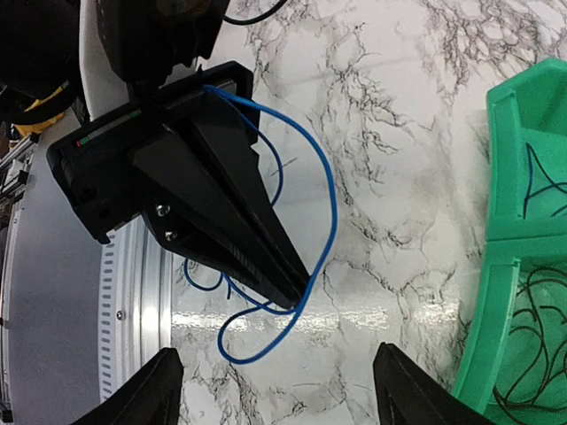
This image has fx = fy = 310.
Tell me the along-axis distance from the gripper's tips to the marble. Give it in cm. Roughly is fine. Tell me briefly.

22 centimeters.

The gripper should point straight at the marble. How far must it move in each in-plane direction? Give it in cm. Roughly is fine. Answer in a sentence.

Move 10 centimeters to the right and 8 centimeters up.

